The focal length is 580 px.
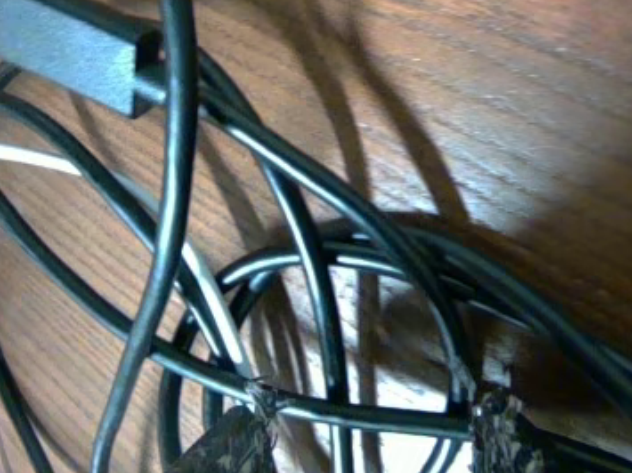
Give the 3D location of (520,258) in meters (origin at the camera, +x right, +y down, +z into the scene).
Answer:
(0.034, 0.004, 0.094)

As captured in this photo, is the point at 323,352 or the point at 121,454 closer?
the point at 323,352

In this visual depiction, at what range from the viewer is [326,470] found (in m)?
0.127

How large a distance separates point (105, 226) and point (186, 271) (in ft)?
0.174

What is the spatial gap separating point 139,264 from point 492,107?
96mm

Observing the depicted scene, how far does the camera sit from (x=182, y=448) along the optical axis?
14.7 cm

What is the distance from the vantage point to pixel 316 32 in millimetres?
107

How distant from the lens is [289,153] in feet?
0.302

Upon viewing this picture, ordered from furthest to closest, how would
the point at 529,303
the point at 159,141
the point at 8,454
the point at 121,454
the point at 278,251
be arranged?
1. the point at 8,454
2. the point at 121,454
3. the point at 159,141
4. the point at 278,251
5. the point at 529,303

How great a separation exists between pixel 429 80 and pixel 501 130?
1.5cm

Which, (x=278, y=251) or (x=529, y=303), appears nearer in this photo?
(x=529, y=303)

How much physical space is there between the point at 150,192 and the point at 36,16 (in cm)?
5.2

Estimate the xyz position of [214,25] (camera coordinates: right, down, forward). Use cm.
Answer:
(-2.0, -4.3, 12.0)

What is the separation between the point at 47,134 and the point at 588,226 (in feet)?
0.366

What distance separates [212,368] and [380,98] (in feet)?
0.193

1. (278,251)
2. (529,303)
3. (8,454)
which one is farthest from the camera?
(8,454)

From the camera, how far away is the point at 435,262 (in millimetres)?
96

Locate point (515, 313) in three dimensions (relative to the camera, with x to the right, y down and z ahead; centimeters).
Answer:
(3.2, 1.3, 9.1)

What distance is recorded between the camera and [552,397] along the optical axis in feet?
0.312

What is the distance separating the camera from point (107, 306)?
13.7 cm

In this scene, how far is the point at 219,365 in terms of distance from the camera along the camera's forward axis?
0.368 feet

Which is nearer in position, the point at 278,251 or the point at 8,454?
the point at 278,251

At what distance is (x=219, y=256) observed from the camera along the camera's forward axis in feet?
0.433
